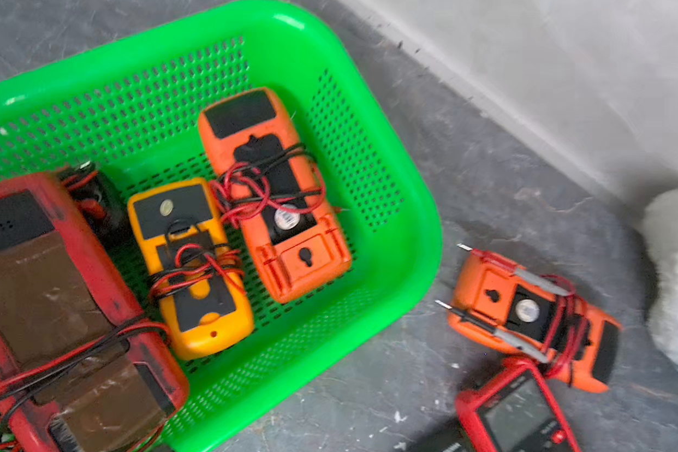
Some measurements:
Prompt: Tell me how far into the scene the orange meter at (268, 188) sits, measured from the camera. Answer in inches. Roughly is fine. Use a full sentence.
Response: The orange meter at (268, 188) lies at roughly 12 in from the camera.

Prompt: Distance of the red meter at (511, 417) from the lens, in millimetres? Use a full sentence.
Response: From where the picture was taken, the red meter at (511, 417) is about 325 mm away.

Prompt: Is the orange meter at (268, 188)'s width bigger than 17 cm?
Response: no

